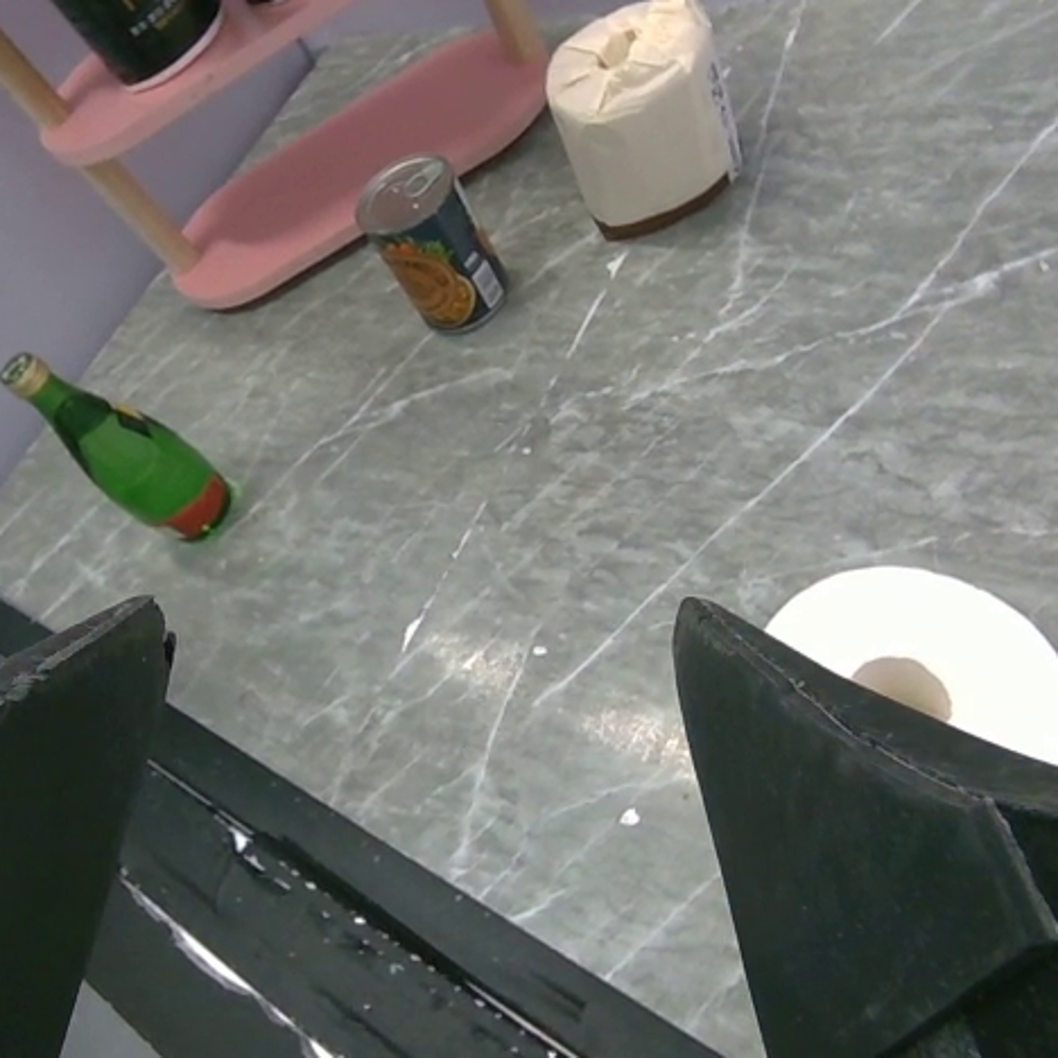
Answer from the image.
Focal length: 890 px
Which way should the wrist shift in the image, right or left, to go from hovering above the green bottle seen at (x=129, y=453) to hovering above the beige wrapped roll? Right
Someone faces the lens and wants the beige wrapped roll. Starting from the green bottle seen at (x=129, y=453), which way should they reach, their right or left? Left
